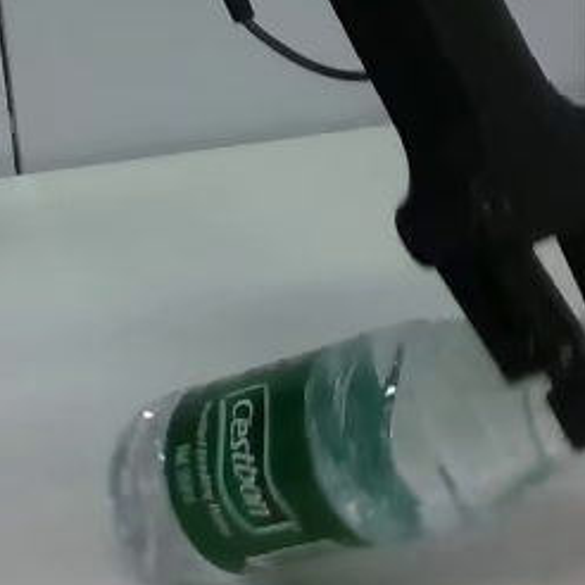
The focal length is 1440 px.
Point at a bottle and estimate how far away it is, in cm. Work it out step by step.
Pixel: (391, 433)
Edge pixels: (307, 354), (358, 545)
Apparent span = √((358 − 307)² + (545 − 354)²) = 198 px
Actual span ≈ 5.6 cm
Distance from the camera = focal length × actual span / apparent span = 1440 × 5.6 / 198 = 40.7 cm
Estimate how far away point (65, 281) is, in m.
0.732
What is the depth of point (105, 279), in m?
0.732
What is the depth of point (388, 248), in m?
0.753
